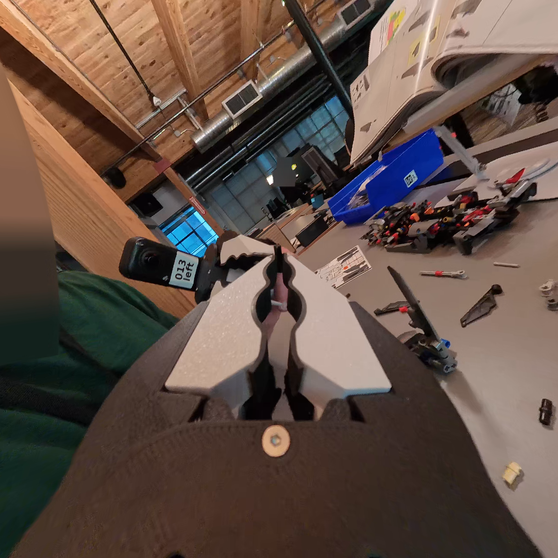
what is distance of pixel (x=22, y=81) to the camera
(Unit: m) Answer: Looks like 2.38 m.
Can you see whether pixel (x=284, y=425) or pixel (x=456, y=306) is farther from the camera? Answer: Pixel (x=456, y=306), by depth.
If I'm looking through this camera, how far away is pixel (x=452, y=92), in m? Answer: Roughly 0.34 m.
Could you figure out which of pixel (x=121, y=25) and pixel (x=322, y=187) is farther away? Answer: Farther: pixel (x=322, y=187)
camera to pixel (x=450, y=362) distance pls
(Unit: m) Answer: The camera is 0.20 m from pixel (x=450, y=362).
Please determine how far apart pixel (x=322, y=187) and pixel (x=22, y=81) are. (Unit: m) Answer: The distance is about 4.20 m.
